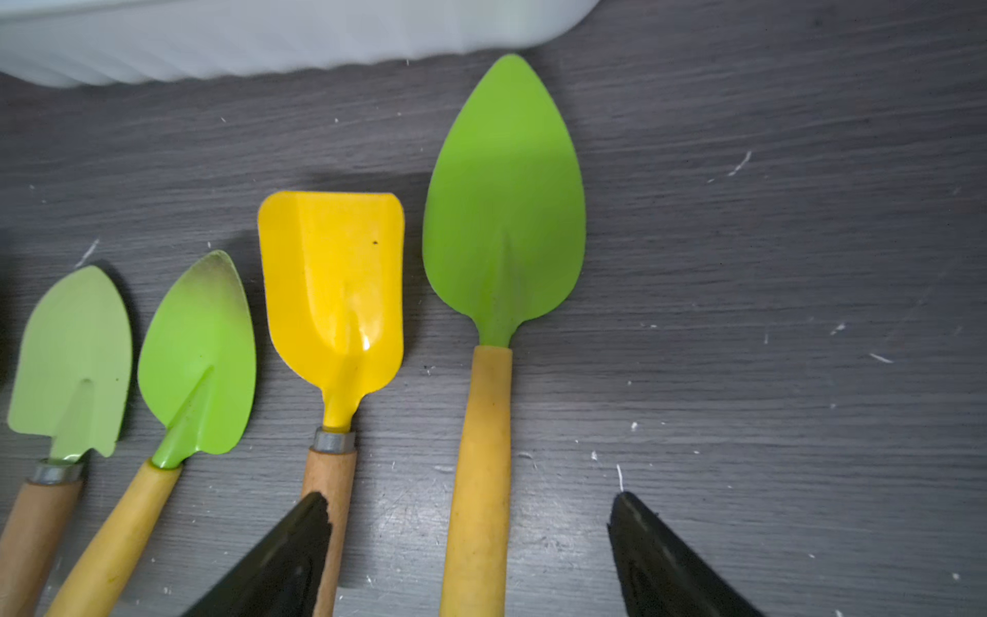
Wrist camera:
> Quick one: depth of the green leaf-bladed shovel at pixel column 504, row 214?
0.148 m
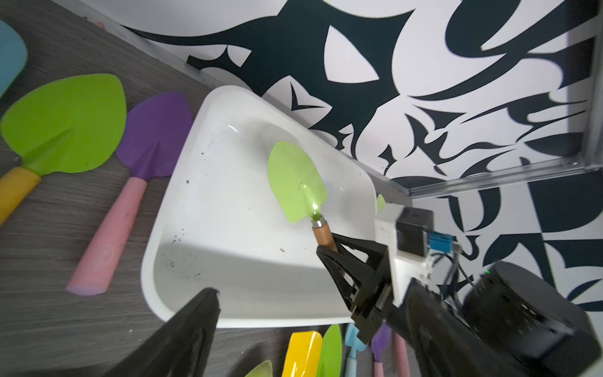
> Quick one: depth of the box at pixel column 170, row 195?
0.191 m
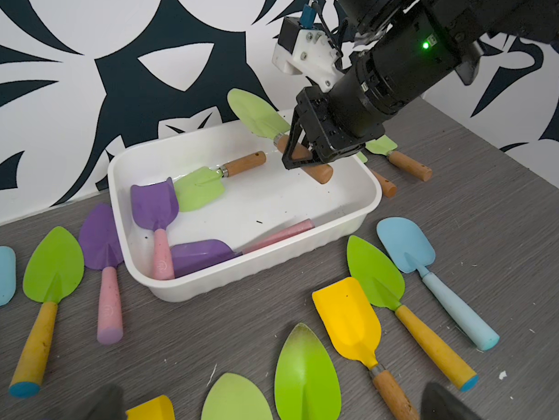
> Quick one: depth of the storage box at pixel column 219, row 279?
0.365 m
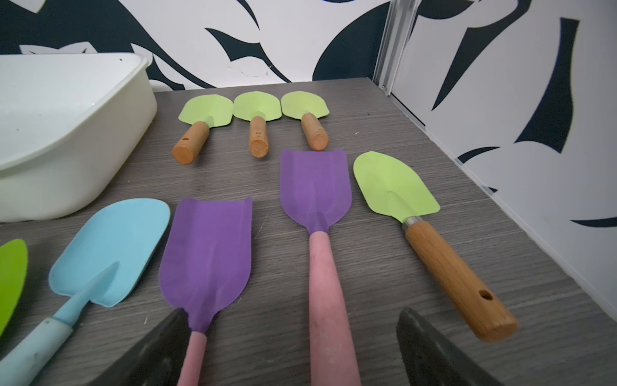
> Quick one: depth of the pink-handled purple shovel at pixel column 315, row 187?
0.221 m
